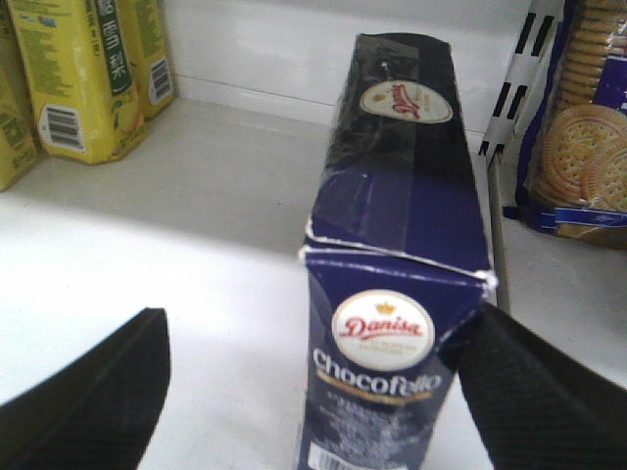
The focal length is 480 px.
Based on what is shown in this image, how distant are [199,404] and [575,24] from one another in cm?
28.3

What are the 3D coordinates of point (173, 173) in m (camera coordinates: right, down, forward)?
(-0.100, -0.031, 0.344)

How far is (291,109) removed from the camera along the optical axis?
422mm

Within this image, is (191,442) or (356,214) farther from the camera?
(191,442)

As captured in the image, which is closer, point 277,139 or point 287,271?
point 287,271

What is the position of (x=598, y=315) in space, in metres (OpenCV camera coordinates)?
(0.153, 0.053, 0.265)

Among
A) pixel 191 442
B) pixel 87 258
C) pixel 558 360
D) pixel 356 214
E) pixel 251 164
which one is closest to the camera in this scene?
pixel 558 360

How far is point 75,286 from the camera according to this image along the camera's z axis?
0.834 ft

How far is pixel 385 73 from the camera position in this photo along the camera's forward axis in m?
0.177

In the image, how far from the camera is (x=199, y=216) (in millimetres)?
308

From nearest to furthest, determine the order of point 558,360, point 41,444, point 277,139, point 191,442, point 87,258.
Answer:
point 41,444 → point 558,360 → point 191,442 → point 87,258 → point 277,139

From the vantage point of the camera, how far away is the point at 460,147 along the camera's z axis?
142 mm

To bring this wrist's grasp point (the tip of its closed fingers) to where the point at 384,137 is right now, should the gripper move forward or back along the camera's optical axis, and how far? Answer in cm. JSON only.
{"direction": "forward", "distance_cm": 2.4}

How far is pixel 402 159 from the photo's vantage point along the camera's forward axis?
13.4 cm

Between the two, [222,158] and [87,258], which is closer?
[87,258]

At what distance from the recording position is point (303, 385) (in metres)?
0.219

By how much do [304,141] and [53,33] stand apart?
0.188m

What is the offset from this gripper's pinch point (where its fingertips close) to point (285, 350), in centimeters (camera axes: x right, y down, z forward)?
(-1.4, 3.4, 11.2)

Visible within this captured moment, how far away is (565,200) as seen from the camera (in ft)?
0.976

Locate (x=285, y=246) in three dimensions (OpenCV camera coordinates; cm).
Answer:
(-1.8, 1.7, 29.3)

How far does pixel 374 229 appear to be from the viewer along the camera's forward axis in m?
0.110

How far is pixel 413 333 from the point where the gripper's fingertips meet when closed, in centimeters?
2.5

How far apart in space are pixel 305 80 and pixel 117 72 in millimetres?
149

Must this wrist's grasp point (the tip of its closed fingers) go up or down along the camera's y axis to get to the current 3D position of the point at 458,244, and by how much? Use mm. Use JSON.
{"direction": "up", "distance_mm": 24}

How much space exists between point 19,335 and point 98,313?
0.034m

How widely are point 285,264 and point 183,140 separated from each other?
0.521ft

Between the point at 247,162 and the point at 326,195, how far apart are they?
254 mm
